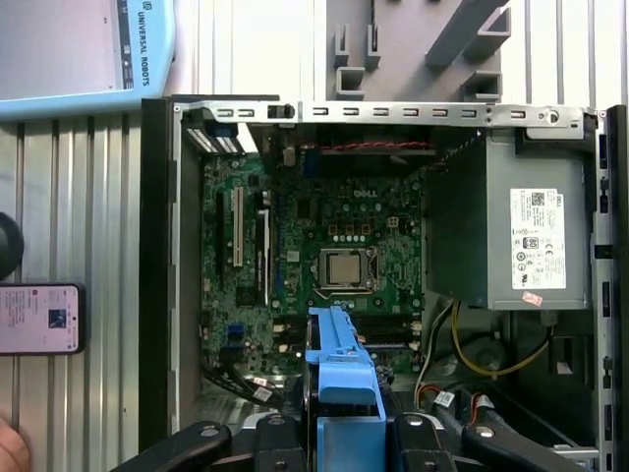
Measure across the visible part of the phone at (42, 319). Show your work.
Actual size ≈ 7.8 cm
Edge pixels: (42, 283), (42, 354)
Size in pixels = 354 - 283 = 71 px
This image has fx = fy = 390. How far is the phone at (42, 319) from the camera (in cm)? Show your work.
Depth = focal length × actual size / size in pixels = 390 × 7.8 / 71 = 42.8 cm
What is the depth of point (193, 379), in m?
0.393
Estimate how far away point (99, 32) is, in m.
0.417
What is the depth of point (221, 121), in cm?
27.7
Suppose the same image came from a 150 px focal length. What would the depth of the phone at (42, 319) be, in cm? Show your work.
Depth = focal length × actual size / size in pixels = 150 × 7.8 / 71 = 16.5 cm
